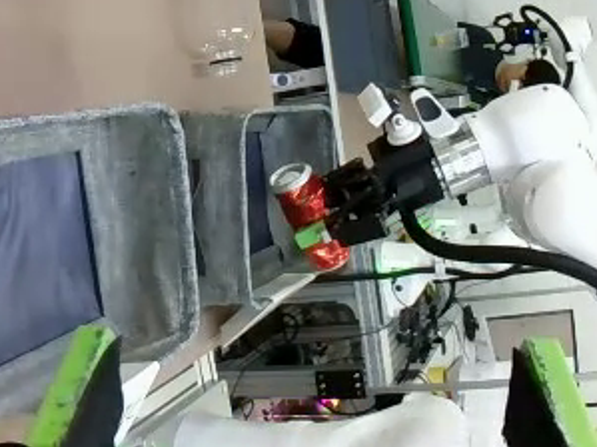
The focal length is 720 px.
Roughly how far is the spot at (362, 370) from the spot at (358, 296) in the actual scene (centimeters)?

24.0

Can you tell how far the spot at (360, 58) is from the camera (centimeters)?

203.7

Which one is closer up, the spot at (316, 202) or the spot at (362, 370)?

spot at (316, 202)

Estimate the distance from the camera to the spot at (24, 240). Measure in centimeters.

57.7

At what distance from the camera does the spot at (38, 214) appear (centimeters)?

59.4

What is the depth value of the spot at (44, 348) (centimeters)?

58.7

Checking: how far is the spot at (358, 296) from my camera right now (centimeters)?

209.9

